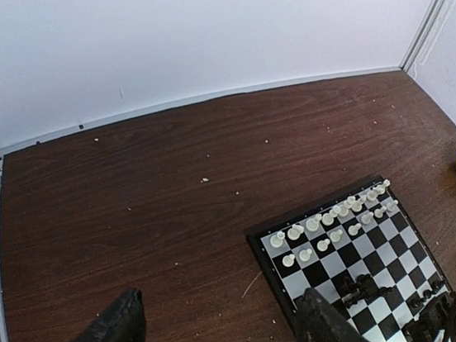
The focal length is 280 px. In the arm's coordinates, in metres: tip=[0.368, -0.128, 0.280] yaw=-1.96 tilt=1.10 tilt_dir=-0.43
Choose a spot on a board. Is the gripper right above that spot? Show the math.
Board: pixel (389, 250)
Spot straight below the gripper: (205, 335)
Error right in the image ≈ 0.284 m
Error up in the image ≈ 0.101 m
Image right, in the arm's axes = (cos(yaw), sin(yaw)) = (cos(-1.96), sin(-1.96)) = (-0.379, -0.925)
Image up, in the arm's axes = (-sin(yaw), cos(yaw)) = (0.925, -0.379)
Move = error right · image right + error up · image up = 0.284 · (-0.379, -0.925) + 0.101 · (0.925, -0.379) = (-0.014, -0.301) m
Goal = tip + move = (0.368, -0.128) + (-0.014, -0.301) = (0.354, -0.429) m
Distance to move = √((-0.014)² + (-0.301)²) = 0.301 m
Lined up (within 0.02 m)? 0.301 ≥ 0.02, so no
